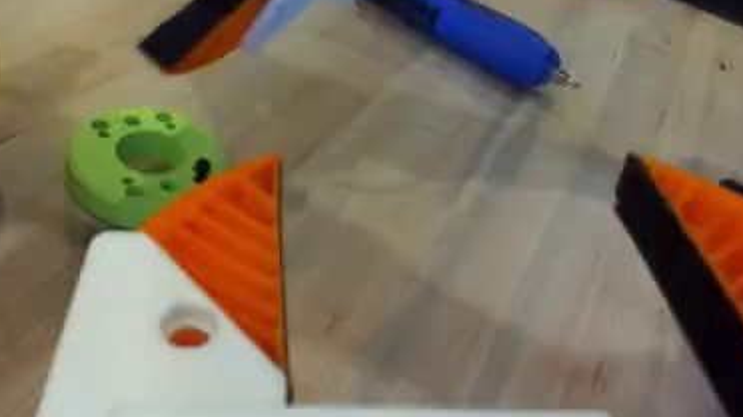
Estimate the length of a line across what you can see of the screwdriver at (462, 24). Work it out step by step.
Physical size: about 4.4 cm
Edge pixels: (450, 50), (474, 2)
Size in pixels = sqrt((474 - 450)^2 + (50 - 2)^2) = 54 px
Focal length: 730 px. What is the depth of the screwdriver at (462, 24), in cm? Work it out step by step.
Distance = focal length * physical size / size in pixels = 730 * 4.4 / 54 = 59.5 cm
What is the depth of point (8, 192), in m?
0.382
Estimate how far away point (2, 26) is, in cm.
50.2
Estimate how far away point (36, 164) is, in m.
0.404
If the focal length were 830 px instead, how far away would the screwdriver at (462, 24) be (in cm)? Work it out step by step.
Distance = focal length * physical size / size in pixels = 830 * 4.4 / 54 = 67.6 cm
